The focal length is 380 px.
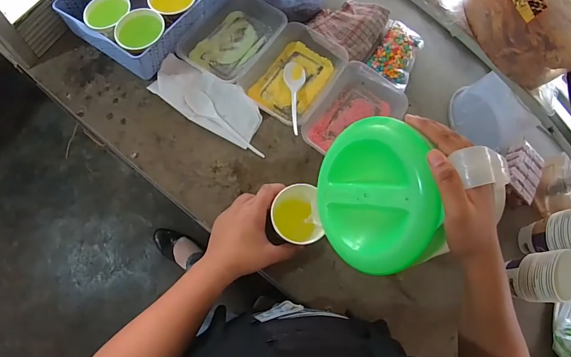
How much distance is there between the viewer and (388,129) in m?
0.378

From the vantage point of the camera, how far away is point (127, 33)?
0.496 meters

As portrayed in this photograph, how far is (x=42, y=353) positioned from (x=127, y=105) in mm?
1284

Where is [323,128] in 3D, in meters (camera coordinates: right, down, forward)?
(0.062, -0.079, 0.601)

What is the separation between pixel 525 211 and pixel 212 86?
63.5cm

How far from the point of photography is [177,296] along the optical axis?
0.398m

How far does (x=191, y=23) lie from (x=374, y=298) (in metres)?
0.524

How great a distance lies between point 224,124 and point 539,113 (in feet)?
1.650

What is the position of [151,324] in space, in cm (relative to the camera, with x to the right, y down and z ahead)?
(-14.3, 16.0, 37.3)

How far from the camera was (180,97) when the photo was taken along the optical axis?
0.565 metres

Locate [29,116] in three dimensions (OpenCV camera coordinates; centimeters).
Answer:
(-120.0, -31.9, 148.0)

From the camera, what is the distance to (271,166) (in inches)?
22.53

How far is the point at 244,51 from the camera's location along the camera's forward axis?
0.615 m

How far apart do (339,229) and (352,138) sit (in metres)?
0.096

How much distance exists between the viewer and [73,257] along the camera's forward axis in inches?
53.17

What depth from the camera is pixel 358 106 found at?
61.9 cm

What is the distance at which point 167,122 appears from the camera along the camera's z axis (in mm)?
564

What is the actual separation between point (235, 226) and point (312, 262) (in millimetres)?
140
